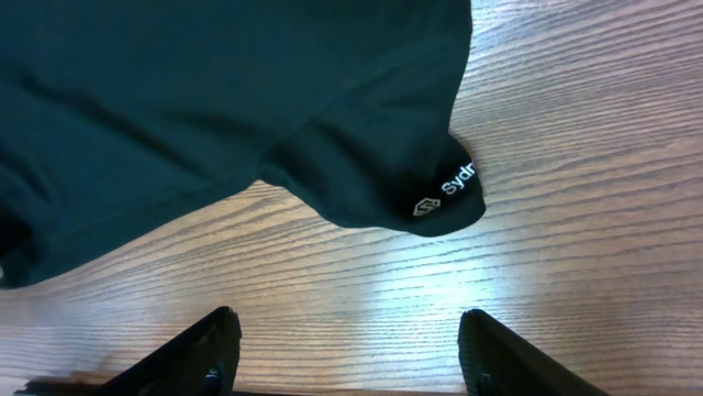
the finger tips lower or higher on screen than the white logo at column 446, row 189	lower
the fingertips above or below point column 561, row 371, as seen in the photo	above
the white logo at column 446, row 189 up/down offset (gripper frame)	2 cm down
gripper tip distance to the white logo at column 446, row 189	16 cm
